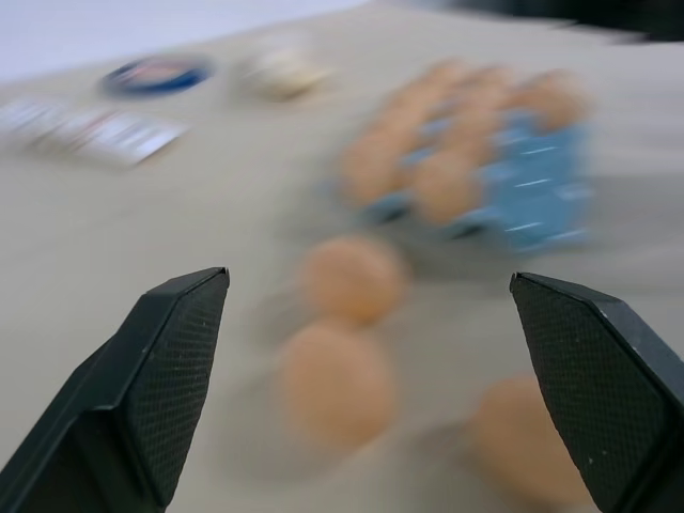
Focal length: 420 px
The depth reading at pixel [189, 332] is 77 mm.
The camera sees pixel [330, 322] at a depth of 191 mm.
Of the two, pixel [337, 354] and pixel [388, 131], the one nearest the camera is pixel [337, 354].
